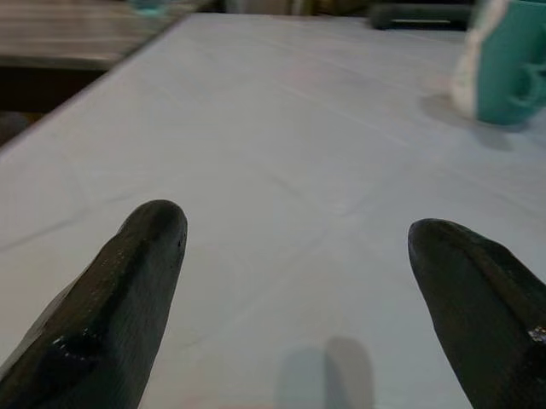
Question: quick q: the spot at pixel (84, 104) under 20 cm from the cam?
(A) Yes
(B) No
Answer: B

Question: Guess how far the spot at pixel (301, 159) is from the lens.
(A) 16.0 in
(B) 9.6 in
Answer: B

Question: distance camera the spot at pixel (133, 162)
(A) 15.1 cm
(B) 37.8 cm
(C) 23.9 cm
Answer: C

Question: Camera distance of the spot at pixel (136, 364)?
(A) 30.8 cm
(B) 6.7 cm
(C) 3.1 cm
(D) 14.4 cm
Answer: B

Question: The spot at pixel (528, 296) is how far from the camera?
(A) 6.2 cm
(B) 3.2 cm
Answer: A

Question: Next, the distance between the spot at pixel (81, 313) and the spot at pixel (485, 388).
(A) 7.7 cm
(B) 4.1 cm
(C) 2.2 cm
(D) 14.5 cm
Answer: A

